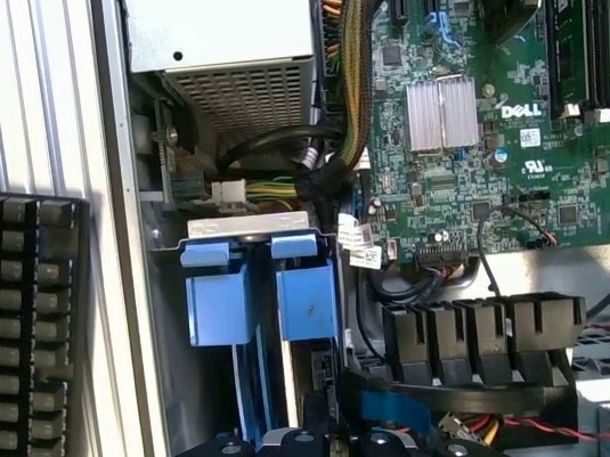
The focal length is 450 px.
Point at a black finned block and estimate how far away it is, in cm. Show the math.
Position in the image: (406, 334)
Edges: (385, 348), (427, 344)
Span in pixels = √((427 - 385)² + (348 - 344)²) = 42 px
Physical span ≈ 2.3 cm
Depth = focal length · physical span / span in pixels = 450 · 2.3 / 42 = 24.6 cm
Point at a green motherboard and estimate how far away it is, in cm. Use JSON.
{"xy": [580, 169], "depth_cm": 29.8}
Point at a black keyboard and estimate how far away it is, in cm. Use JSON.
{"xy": [10, 252], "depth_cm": 29.5}
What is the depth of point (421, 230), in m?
0.302
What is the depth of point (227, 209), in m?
0.235
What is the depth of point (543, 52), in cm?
29.3
